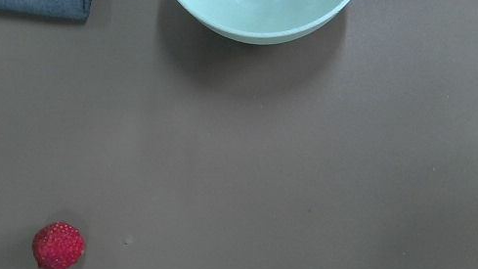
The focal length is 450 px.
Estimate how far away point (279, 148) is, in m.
0.311
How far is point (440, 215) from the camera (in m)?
0.297
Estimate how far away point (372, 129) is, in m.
0.308
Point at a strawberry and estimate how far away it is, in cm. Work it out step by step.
Position in the image: (60, 243)
Edges: (48, 226), (68, 266)
Size in the image = √((68 − 48)² + (266 − 226)²) = 45 px
True size ≈ 2.9 cm
Depth = focal length × true size ÷ size in the image = 450 × 2.9 ÷ 45 = 29.0 cm
